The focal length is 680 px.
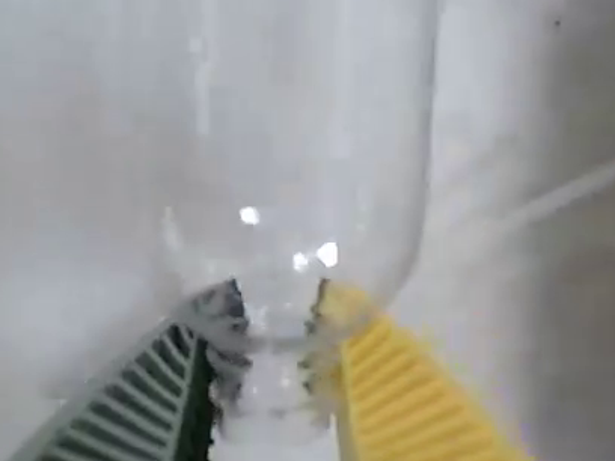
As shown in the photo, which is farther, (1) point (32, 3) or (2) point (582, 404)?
(2) point (582, 404)

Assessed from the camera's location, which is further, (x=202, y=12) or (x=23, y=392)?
(x=23, y=392)

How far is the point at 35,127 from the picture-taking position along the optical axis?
0.12 m

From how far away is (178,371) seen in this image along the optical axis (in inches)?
4.31

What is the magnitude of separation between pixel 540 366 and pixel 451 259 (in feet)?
0.12

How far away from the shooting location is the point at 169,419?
0.317ft

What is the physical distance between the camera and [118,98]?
0.398ft

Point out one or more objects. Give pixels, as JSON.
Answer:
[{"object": "uncapped clear bottle", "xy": [302, 71]}]

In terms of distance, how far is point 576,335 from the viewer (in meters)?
0.15

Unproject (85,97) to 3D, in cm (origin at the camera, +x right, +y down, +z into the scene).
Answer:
(-4.0, -2.4, 12.1)

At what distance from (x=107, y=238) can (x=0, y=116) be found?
3.1 cm

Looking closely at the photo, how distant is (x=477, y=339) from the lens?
0.507 feet

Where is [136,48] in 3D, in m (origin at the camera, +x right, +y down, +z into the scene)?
(-0.030, -0.032, 0.117)

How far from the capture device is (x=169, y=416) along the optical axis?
0.320 feet

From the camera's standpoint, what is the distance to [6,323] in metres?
0.15

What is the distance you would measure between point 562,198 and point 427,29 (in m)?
0.04

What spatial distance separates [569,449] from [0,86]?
0.15 meters
